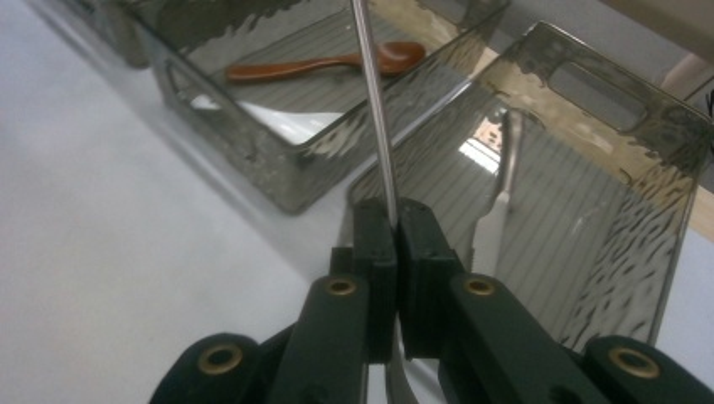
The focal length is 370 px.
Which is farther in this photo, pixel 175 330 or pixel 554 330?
pixel 554 330

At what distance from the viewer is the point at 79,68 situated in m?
0.291

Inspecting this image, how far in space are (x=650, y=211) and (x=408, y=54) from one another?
22.7cm

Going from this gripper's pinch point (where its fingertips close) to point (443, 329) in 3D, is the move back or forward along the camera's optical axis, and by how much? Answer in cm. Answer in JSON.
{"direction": "back", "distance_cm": 3.6}

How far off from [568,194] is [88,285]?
0.352 metres

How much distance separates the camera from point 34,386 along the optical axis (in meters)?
0.182

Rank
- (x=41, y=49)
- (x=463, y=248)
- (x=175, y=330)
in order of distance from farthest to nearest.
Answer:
(x=41, y=49), (x=463, y=248), (x=175, y=330)

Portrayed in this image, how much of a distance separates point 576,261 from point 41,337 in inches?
13.52

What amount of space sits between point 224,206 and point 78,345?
0.110 m

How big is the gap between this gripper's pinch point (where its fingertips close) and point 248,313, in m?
0.141

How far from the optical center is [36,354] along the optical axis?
0.189m

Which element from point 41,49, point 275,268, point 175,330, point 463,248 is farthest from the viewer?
point 41,49

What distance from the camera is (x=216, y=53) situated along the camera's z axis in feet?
0.981

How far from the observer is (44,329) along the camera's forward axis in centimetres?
19.5

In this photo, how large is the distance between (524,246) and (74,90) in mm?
362

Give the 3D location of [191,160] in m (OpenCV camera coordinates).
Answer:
(-0.120, -0.030, 0.264)

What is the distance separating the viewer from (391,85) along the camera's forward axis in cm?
23.1

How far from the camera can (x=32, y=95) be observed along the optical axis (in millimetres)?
270

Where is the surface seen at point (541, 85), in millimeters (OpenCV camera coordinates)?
(171, -109, 337)

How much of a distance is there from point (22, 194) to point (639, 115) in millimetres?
457

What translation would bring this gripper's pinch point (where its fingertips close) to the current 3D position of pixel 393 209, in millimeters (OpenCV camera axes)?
(1, -5, -17)

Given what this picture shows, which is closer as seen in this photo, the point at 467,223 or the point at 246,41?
the point at 467,223

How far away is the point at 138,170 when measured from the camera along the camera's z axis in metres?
0.253

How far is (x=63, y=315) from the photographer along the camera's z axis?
20.0 cm

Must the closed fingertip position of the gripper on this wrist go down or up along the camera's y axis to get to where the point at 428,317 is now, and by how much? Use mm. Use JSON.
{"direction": "down", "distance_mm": 18}

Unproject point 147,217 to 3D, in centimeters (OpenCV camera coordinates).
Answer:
(-13.6, 1.0, 23.6)

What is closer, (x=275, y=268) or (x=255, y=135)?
(x=255, y=135)
